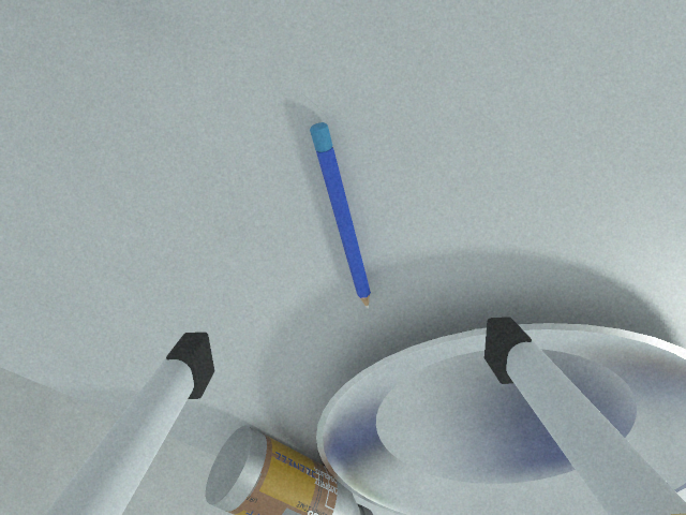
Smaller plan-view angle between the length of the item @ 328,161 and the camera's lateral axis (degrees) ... 76
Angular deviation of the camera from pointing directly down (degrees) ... 37
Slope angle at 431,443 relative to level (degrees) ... 0
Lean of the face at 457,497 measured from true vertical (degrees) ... 65
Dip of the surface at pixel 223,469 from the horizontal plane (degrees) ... 90
